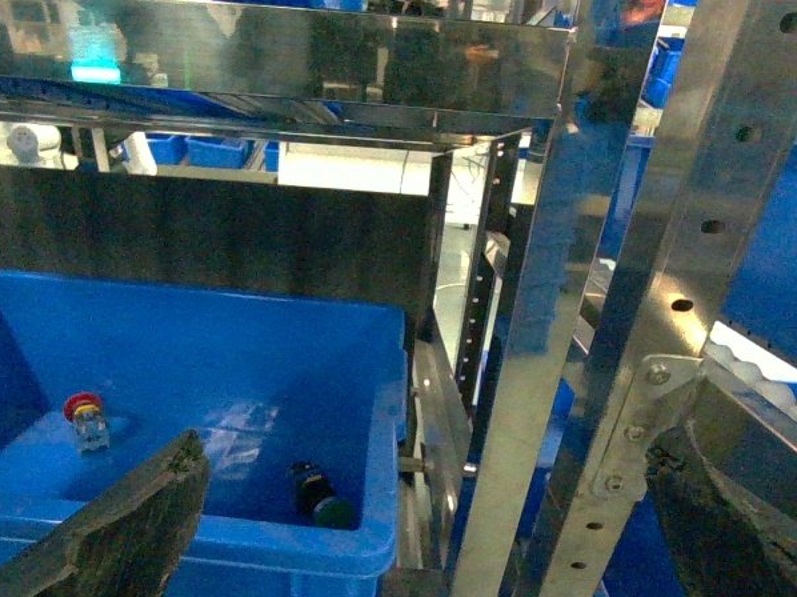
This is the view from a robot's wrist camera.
- fingertips → the big blue tub at [185, 535]: 2in
